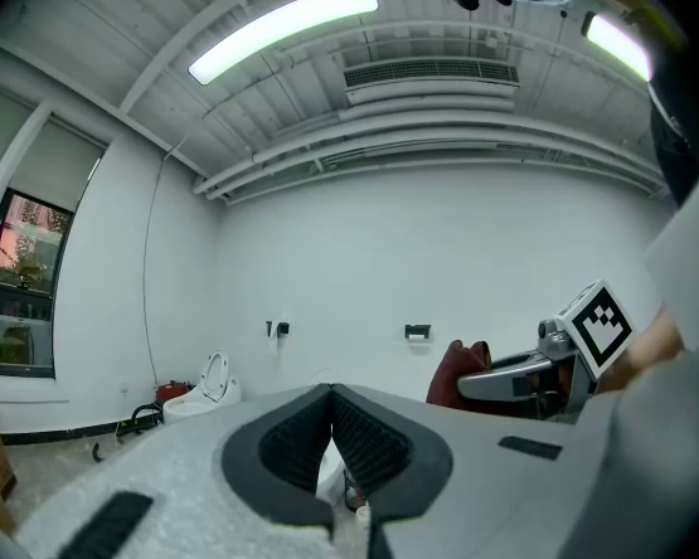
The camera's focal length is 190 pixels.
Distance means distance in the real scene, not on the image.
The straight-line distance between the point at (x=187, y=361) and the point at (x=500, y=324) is 2.93 meters.
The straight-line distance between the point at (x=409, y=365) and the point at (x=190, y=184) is 2.94 meters.
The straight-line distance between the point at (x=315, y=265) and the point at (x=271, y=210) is 0.89 meters.
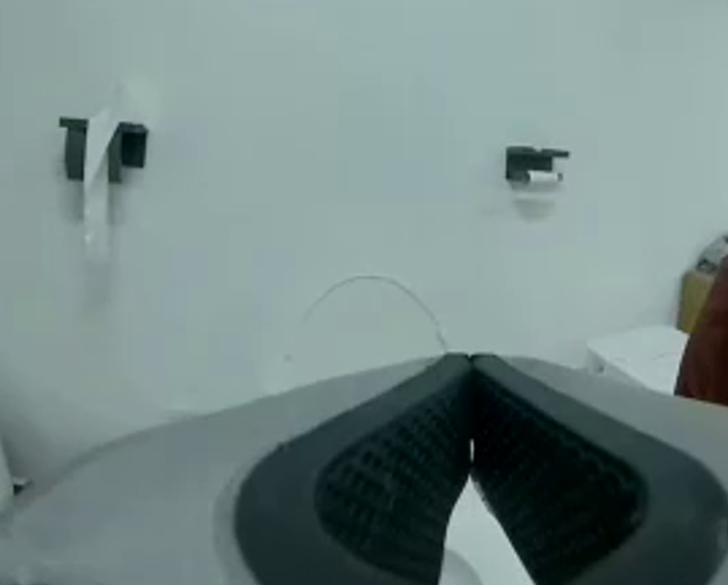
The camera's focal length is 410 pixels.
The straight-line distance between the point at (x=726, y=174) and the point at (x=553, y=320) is 1.12 meters.
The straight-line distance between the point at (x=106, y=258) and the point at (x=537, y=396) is 1.15 meters.
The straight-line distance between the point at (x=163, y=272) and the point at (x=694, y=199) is 1.89 meters.
